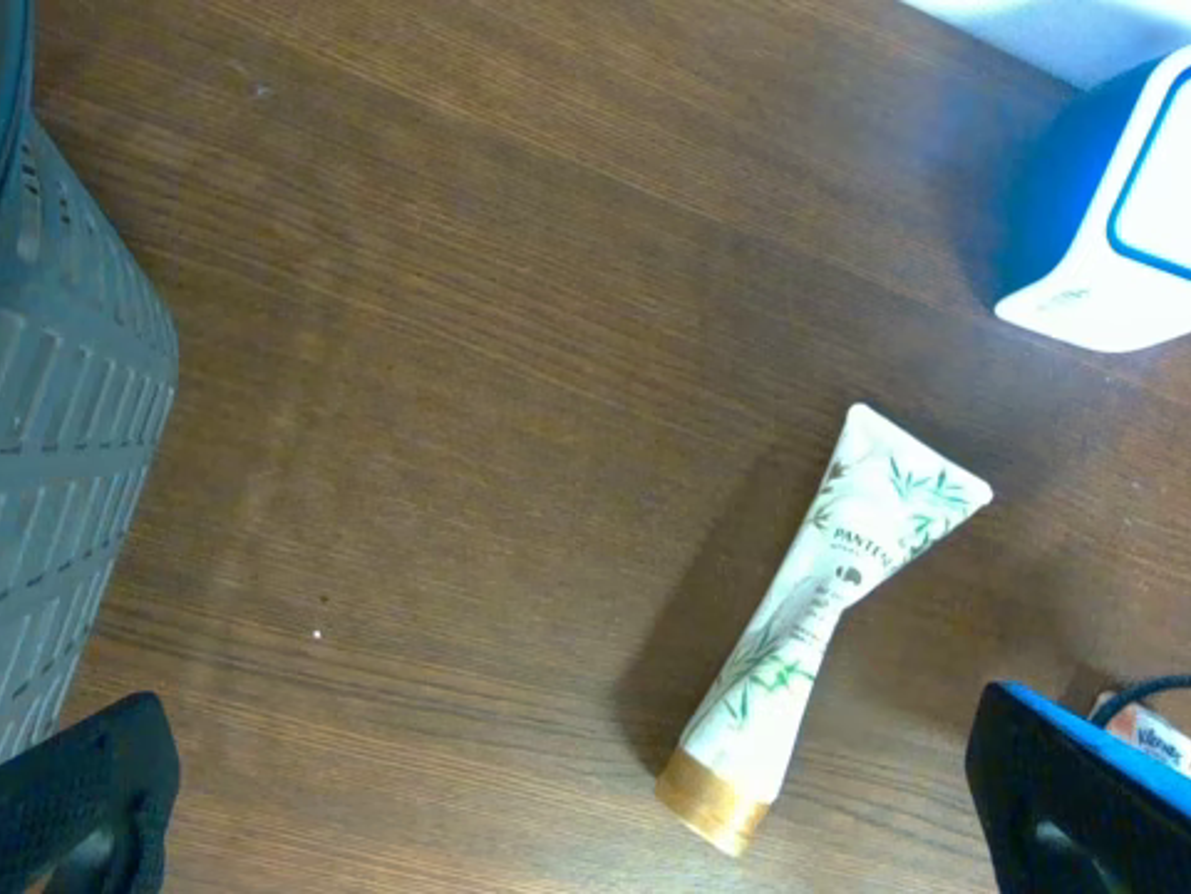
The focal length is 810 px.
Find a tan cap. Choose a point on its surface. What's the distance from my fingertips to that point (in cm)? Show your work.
Where the fingertips would meet: at (569, 736), depth: about 9.5 cm
Tan cap: at (720, 815), depth: about 35.1 cm
Forward = object depth - fingertip depth = 35.1 - 9.5 = 25.6 cm
Right of the fingertips: about 6.4 cm
Down from the fingertips: about 12.6 cm
Straight-line distance = sqrt(forward^2 + right^2 + down^2) = sqrt(25.6^2 + 6.4^2 + 12.6^2) = 29.2 cm
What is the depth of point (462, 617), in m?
0.374
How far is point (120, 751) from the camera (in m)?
0.087
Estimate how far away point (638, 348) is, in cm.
39.3
